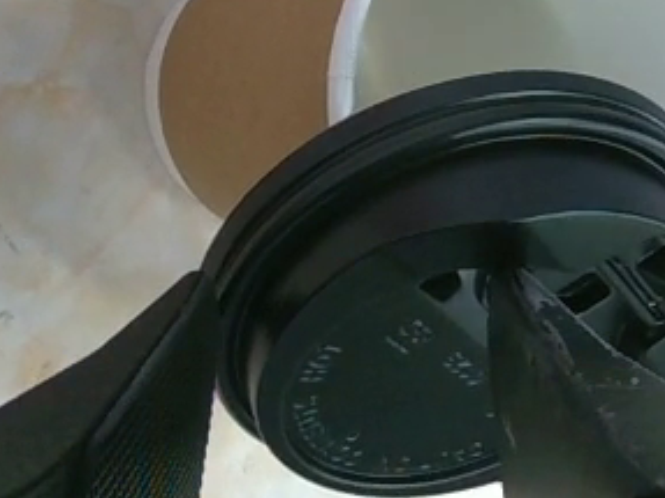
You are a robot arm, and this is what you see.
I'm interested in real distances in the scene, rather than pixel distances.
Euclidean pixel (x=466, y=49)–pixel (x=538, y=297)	8.9 centimeters.
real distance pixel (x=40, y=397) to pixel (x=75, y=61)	13.1 centimeters.
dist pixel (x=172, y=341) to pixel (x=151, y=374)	1.1 centimeters.
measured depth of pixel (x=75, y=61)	21.4 centimeters.
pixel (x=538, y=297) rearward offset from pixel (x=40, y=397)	3.3 centimeters.
